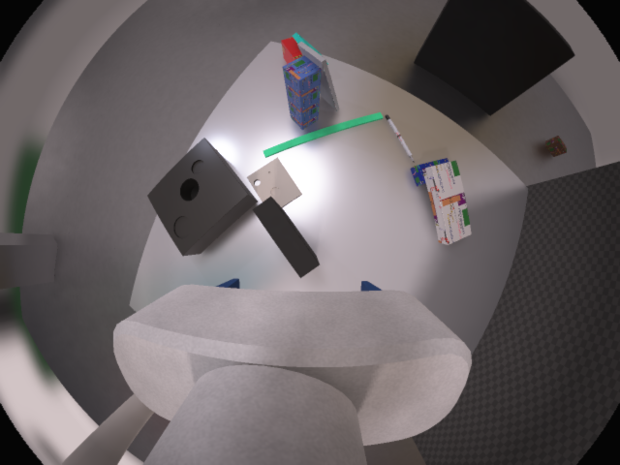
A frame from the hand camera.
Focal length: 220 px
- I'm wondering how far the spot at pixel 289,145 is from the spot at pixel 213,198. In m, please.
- 0.186m.
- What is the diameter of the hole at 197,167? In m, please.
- 0.029m.
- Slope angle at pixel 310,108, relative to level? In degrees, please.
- 90 degrees.
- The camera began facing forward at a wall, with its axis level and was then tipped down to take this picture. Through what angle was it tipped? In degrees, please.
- 88 degrees.
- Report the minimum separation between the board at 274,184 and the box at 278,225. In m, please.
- 0.009m.
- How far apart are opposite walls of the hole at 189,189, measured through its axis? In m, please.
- 0.043m.
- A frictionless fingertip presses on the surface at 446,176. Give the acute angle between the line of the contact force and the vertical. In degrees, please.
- 9 degrees.
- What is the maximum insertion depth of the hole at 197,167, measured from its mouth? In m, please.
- 0.006m.
